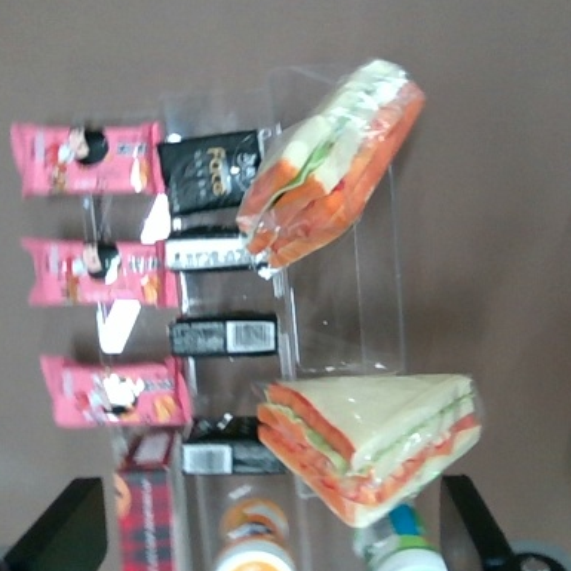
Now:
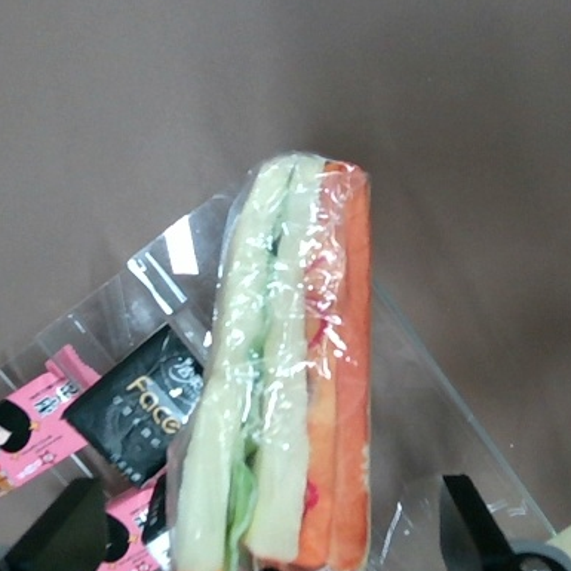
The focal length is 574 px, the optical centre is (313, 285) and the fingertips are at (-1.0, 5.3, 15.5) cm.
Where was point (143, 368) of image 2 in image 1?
[224, 144]
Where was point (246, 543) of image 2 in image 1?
[314, 173]
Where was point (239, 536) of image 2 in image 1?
[311, 167]
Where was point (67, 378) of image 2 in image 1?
[148, 139]
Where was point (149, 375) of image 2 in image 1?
[225, 150]
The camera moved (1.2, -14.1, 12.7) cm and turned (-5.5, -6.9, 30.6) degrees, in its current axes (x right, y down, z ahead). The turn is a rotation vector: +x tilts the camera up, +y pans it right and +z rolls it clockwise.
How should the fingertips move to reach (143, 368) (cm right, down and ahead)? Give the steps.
Same point in image 1: (224, 144)
Lens distortion: small
Corrected for the turn = (224, 144) rotated by (5.5, 6.9, -30.6) degrees = (216, 138)
Parallax in y = 138 − 368 = -230 px
Pixels from centre = 138 − 285 = -147 px
Depth = (focal length × move down − pixels from centre × move ahead) ÷ parallax = (574 × (-14.1) − (-147) × 12.7) ÷ (-230) = (-8093.4 − (-1866.9)) ÷ (-230) = -6226.5 ÷ (-230) = 27.1 cm
Right of the camera = (x − centre x) × depth ÷ focal length = (143 − 313) × 27.1 ÷ 574 = -8.0 cm
Down from the camera = (y − centre y) × depth ÷ focal length = (368 − 285) × 27.1 ÷ 574 = 3.9 cm
Offset = (right, down, depth) − fingertips = (-8.0, 3.9, 27.1) − (-1.0, 5.3, 15.5) = (-7.0, -1.4, 11.6) cm
Between the fingers? no
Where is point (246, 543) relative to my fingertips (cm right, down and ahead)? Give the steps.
Same point in image 1: (314, 173)
Lens distortion: small
Corrected for the turn = (314, 173) rotated by (5.5, 6.9, -30.6) degrees = (308, 114)
Parallax in y = 114 − 543 = -429 px
Pixels from centre = 114 − 285 = -171 px
Depth = (focal length × move down − pixels from centre × move ahead) ÷ parallax = (574 × (-14.1) − (-171) × 12.7) ÷ (-429) = (-8093.4 − (-2171.7)) ÷ (-429) = -5921.7 ÷ (-429) = 13.8 cm
Right of the camera = (x − centre x) × depth ÷ focal length = (246 − 313) × 13.8 ÷ 574 = -1.6 cm
Down from the camera = (y − centre y) × depth ÷ focal length = (543 − 285) × 13.8 ÷ 574 = 6.2 cm
Offset = (right, down, depth) − fingertips = (-1.6, 6.2, 13.8) − (-1.0, 5.3, 15.5) = (-0.6, 0.9, -1.7) cm
Between the fingers? yes
